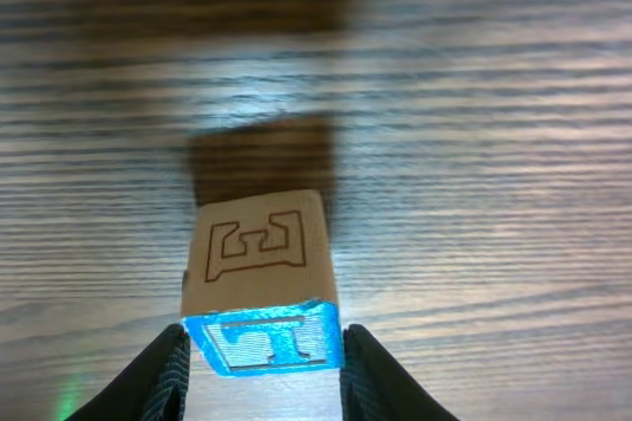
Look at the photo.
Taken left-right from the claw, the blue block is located 0.005m right.
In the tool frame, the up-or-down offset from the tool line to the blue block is 0.013m up.
